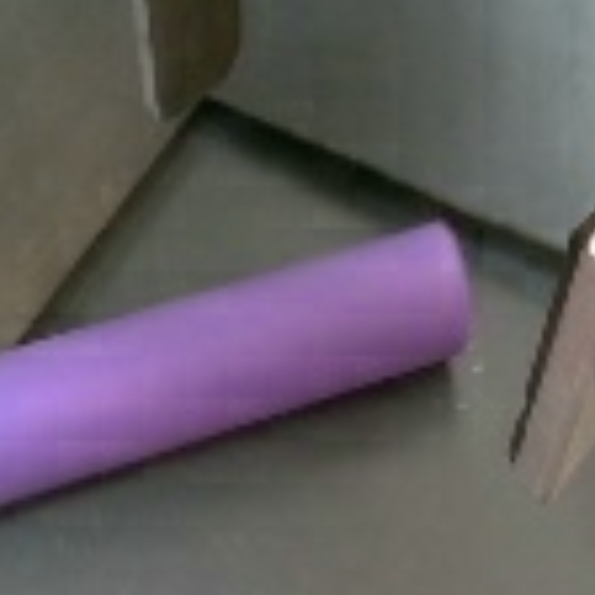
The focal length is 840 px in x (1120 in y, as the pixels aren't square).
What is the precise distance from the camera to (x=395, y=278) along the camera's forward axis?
24.6cm

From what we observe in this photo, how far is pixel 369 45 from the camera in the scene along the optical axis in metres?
0.306

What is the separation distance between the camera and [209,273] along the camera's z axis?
0.293 m

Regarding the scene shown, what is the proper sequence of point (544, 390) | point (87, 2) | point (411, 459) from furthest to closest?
point (87, 2) > point (411, 459) > point (544, 390)

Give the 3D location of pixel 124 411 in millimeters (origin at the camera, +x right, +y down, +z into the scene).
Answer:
(-48, 24, 231)

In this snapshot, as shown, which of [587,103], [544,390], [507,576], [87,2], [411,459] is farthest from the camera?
[87,2]

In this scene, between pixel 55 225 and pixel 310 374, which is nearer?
pixel 310 374

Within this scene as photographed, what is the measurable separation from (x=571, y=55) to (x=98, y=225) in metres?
0.165

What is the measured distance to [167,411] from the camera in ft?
0.765

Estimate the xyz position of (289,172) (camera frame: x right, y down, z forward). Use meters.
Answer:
(-0.003, -0.035, 0.321)

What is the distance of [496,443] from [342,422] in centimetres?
4.7

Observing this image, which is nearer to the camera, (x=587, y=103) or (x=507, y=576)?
(x=507, y=576)

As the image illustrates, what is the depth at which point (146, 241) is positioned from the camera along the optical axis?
30.1cm

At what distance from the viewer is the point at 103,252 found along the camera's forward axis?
29.8cm

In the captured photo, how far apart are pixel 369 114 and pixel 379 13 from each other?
1.06 inches

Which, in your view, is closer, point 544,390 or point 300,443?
point 544,390

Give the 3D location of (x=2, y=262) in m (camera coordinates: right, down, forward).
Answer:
(-0.094, -0.008, 0.267)

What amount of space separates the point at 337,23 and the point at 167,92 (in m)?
0.150

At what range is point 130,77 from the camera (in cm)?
30.9

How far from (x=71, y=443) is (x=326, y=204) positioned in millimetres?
124

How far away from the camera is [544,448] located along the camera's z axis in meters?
0.132

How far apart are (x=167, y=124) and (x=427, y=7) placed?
0.100 m

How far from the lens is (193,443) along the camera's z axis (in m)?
0.254
